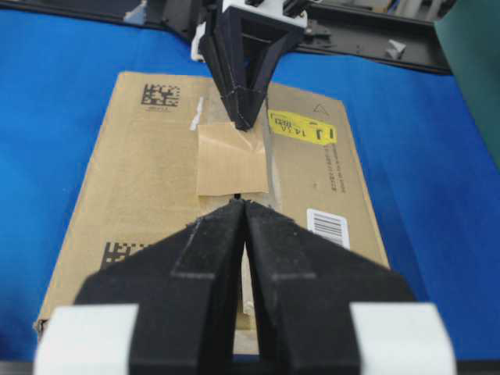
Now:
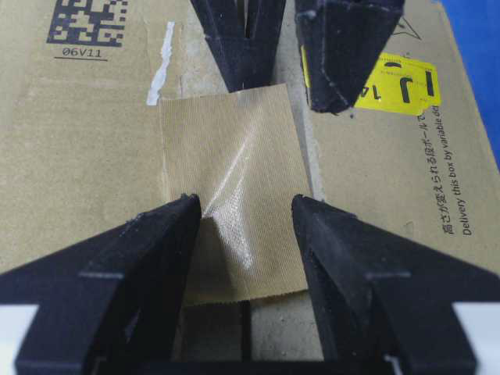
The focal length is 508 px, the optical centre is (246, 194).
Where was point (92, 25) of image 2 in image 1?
[162, 97]
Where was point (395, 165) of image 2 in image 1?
[310, 162]
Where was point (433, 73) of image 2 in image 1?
[333, 130]
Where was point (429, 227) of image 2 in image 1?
[325, 187]
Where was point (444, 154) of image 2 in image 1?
[336, 161]
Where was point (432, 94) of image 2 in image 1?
[332, 138]
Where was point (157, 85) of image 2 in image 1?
[195, 122]
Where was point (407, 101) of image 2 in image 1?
[319, 139]
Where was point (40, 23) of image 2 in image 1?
[137, 95]
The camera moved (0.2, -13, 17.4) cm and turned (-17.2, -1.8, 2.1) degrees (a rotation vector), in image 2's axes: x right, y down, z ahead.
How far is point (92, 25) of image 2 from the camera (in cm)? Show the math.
In image 1: (162, 97)
Lens distortion: small
With the camera's turn undone = (162, 97) rotated by (17.2, 1.8, -2.1) degrees = (163, -72)
Shift in y = -72 - 25 = -97 px
Pixels from centre = -72 - 194 = -266 px
Depth = (focal length · move down - pixels from centre · move ahead) / shift = (508 · (-13) - (-266) · 17.4) / (-97) = (-6604 - (-4628.4)) / (-97) = -1975.6 / (-97) = 20.4 cm
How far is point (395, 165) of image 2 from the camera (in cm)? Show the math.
In image 1: (310, 162)
Lens distortion: small
With the camera's turn undone = (310, 162) rotated by (17.2, 1.8, -2.1) degrees = (327, -2)
Shift in y = -2 - 165 = -167 px
Pixels from centre = -2 - 194 = -196 px
Depth = (focal length · move down - pixels from centre · move ahead) / shift = (508 · (-13) - (-196) · 17.4) / (-167) = (-6604 - (-3410.4)) / (-167) = -3193.6 / (-167) = 19.1 cm
